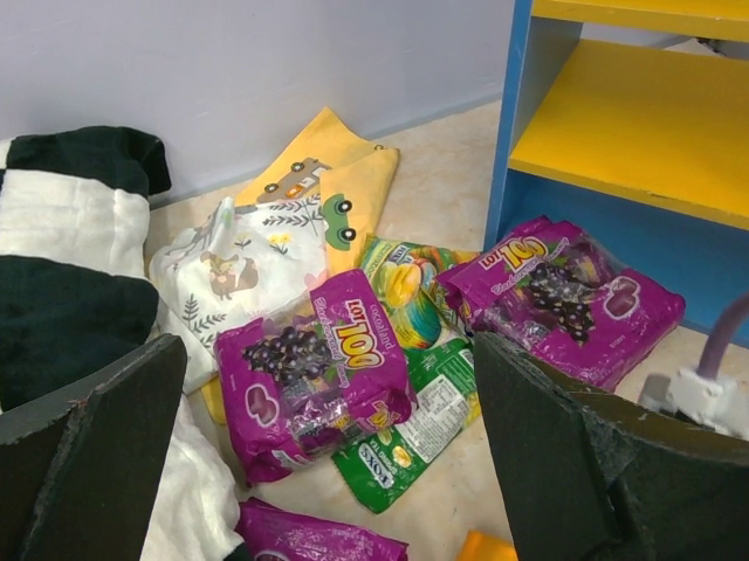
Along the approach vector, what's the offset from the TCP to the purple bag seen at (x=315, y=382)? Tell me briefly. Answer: Close to 4.7 in.
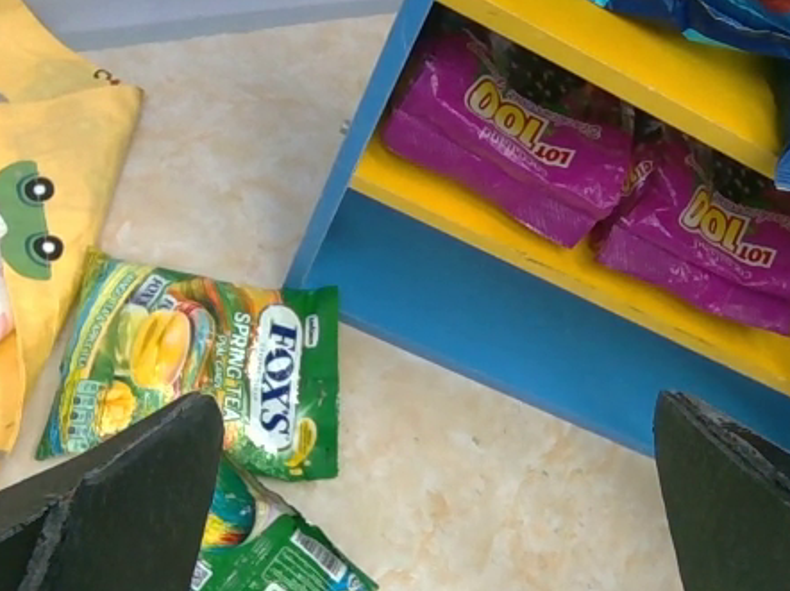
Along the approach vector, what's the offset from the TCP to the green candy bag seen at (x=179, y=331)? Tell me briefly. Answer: Close to 8.3 in.
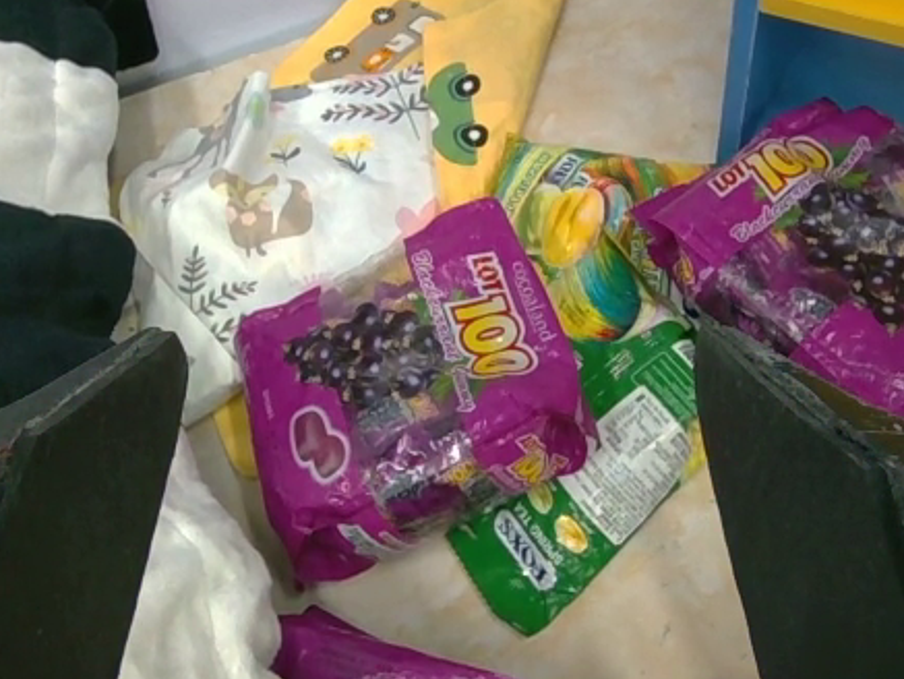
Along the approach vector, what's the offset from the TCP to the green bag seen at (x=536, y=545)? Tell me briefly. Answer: Close to 3.1 in.
